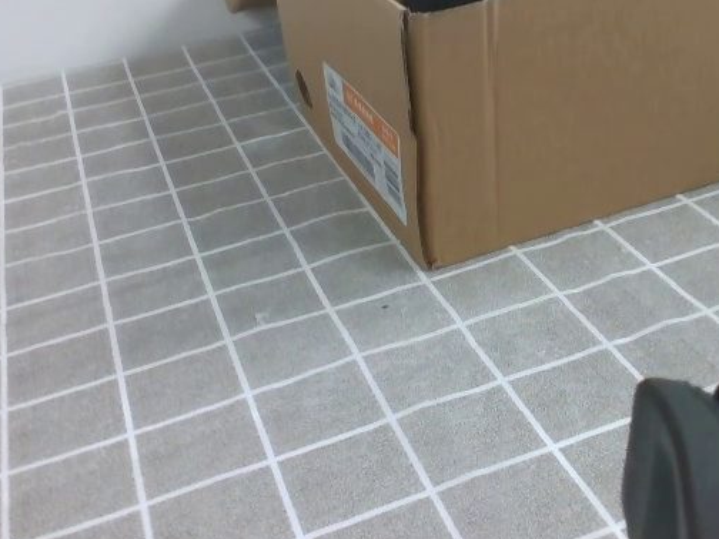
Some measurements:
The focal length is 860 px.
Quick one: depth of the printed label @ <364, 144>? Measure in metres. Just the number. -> 0.450
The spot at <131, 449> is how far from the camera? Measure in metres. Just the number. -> 0.344
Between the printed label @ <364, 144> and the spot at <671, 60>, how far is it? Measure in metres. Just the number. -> 0.152
